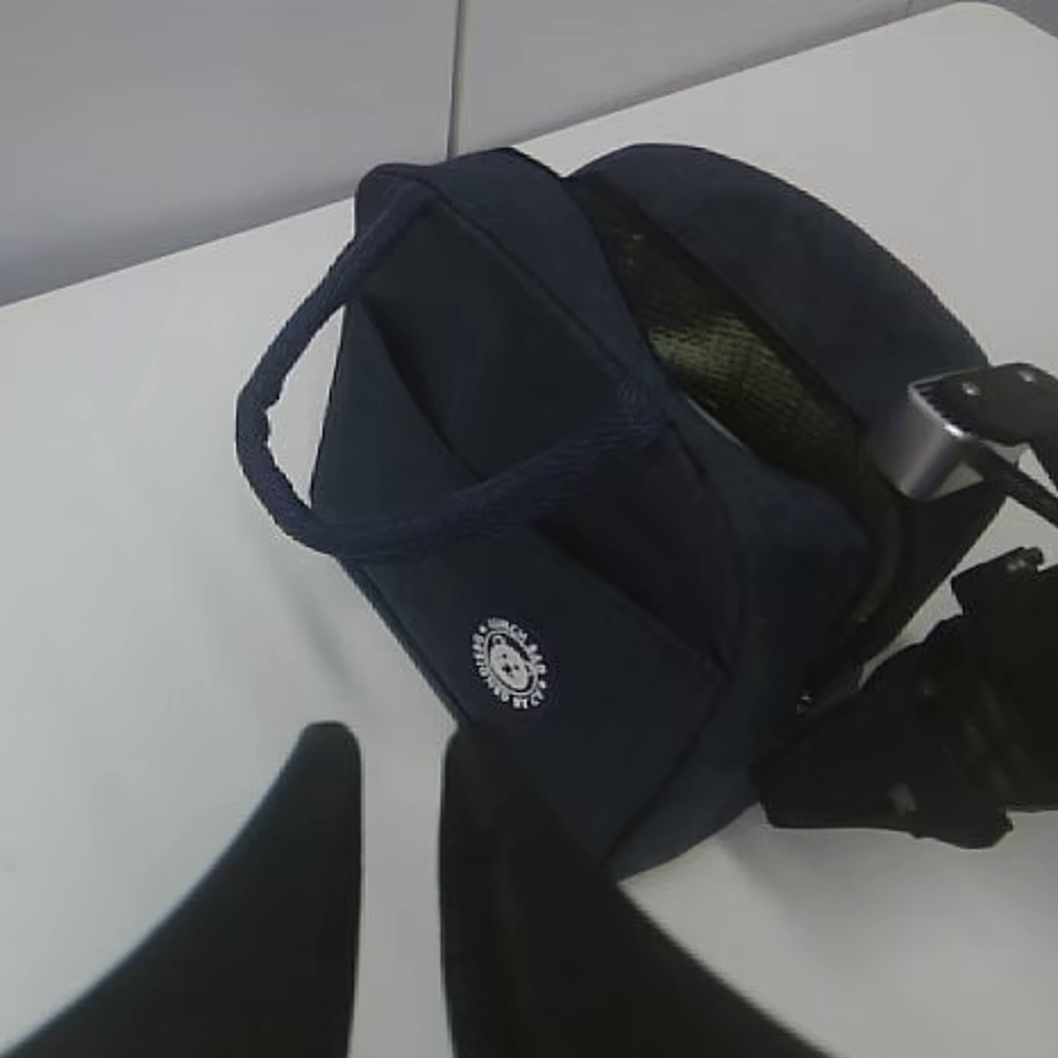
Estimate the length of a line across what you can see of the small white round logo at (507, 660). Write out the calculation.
True size ≈ 3.1 cm
Edge pixels: (481, 623), (538, 703)
Size in the image = √((538 − 481)² + (703 − 623)²) = 98 px
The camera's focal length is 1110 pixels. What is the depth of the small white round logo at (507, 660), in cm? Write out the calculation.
Depth = focal length × true size ÷ size in the image = 1110 × 3.1 ÷ 98 = 35.1 cm
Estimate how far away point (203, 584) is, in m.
0.497
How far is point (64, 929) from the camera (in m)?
0.404
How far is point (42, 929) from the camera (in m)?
0.404
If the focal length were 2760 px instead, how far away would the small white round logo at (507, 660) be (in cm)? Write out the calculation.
Depth = focal length × true size ÷ size in the image = 2760 × 3.1 ÷ 98 = 87.3 cm
